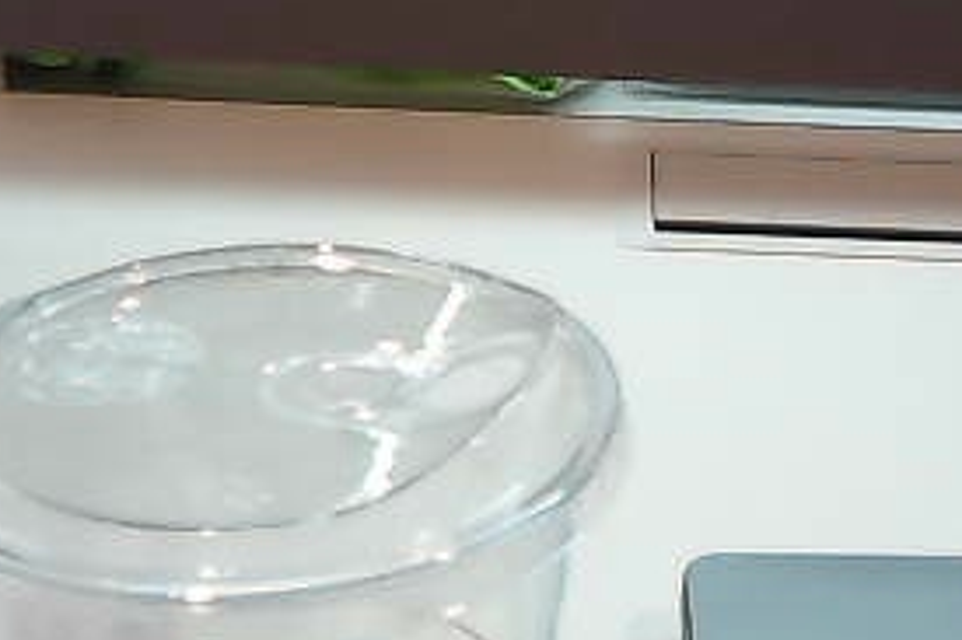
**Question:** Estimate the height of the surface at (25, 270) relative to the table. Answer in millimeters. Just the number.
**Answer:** 0

